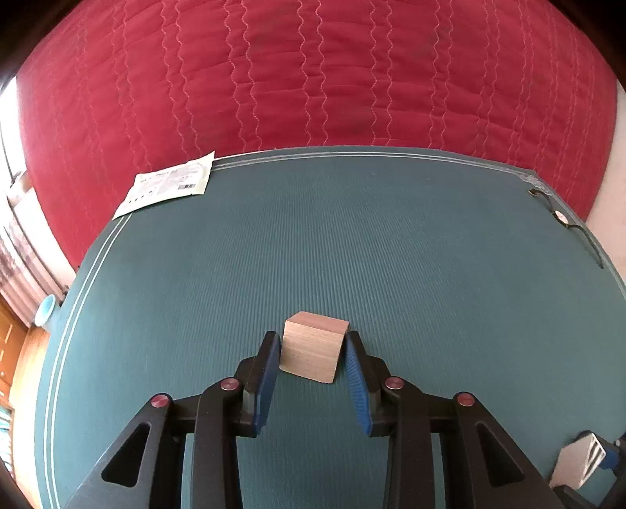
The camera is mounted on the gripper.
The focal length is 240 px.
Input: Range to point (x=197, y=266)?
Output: Around 17.4 centimeters.
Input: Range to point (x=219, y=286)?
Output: Around 16.1 centimeters.
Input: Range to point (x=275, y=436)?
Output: Around 9.9 centimeters.
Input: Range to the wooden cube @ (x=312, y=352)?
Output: Around 11.8 centimeters.
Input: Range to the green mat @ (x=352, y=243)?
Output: Around 18.4 centimeters.
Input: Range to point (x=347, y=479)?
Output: Around 8.3 centimeters.
